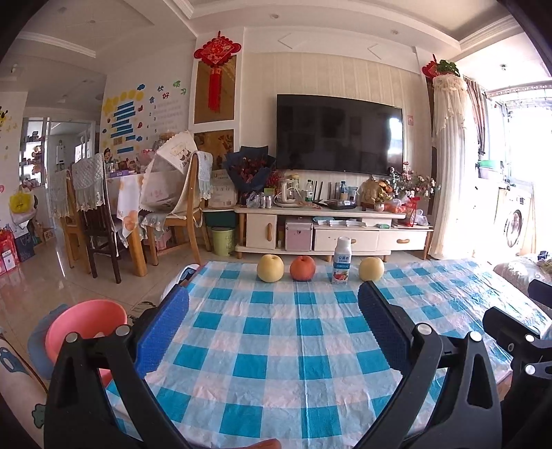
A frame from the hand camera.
the surface at x=209, y=192 to the drink bottle seen at x=342, y=261 dist (feet): 5
farther-by the surface at x=209, y=192 vs the surface at x=346, y=342 (feet): 4
the drink bottle seen at x=342, y=261 depth from viewpoint (feet): 2
straight-line distance the surface at x=142, y=203 to the surface at x=252, y=248 (feet): 3
the surface at x=142, y=203 z distance from camera (feet): 5
the surface at x=250, y=311 to the surface at x=318, y=139 straight line (feet): 5
